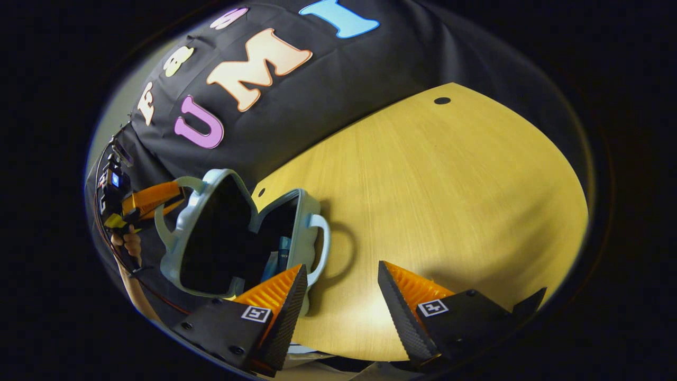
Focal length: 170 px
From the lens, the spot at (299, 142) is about 0.680 m away.
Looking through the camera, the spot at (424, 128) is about 0.354 m away.
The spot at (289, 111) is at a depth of 0.558 m.
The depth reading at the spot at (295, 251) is 0.279 m.
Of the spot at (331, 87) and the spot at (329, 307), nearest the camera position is the spot at (329, 307).
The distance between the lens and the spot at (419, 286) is 0.093 m.
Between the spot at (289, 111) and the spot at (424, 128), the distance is 0.484 m.
